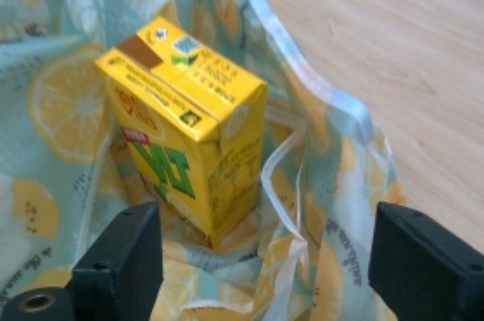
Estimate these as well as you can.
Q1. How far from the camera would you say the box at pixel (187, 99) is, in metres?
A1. About 0.14 m.

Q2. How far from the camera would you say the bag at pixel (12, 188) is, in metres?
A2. About 0.15 m.

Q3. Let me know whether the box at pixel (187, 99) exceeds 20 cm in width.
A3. No.

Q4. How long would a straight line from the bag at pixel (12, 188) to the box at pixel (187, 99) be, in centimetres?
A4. About 8 cm.

